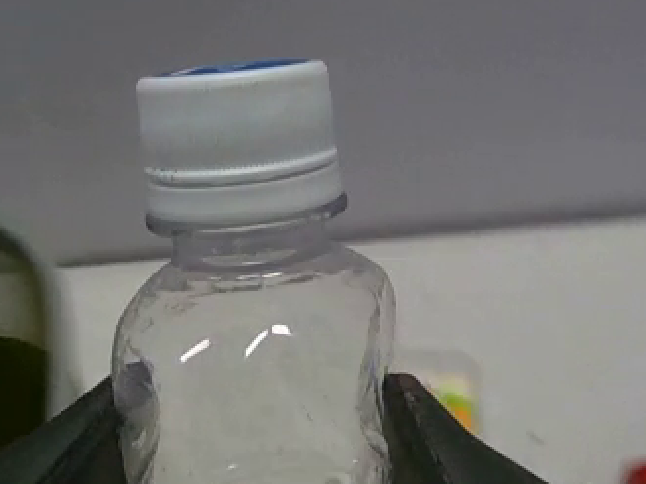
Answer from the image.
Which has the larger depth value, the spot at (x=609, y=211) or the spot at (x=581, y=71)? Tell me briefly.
Probably the spot at (x=609, y=211).
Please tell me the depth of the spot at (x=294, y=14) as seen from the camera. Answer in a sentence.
It's 541 millimeters away.
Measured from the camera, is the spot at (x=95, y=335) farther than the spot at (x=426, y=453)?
yes
